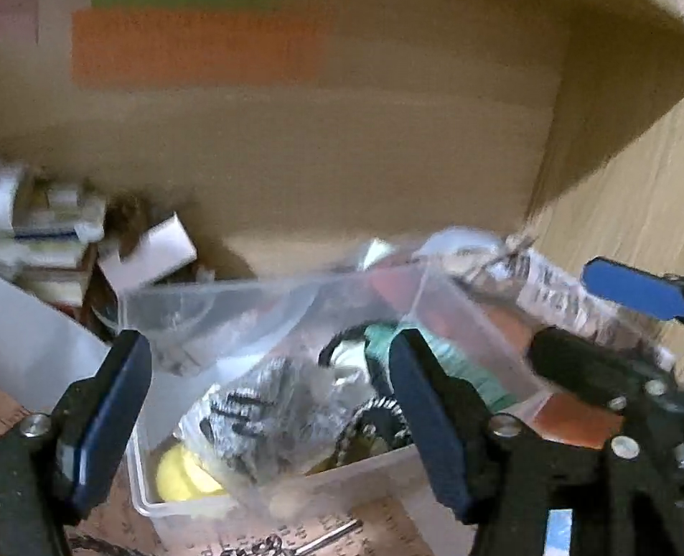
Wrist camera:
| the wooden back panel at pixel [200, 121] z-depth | 33.3 cm |
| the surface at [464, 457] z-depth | 7.6 cm |
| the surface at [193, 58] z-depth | 30.0 cm |
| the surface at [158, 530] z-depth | 18.8 cm |
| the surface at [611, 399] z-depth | 12.6 cm |
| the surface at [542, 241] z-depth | 53.1 cm |
